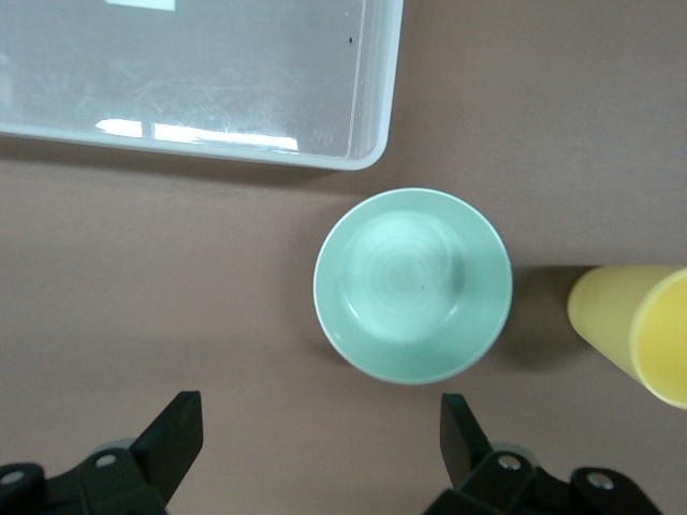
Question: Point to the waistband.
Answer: Not in view.

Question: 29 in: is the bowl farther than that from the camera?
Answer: Nope.

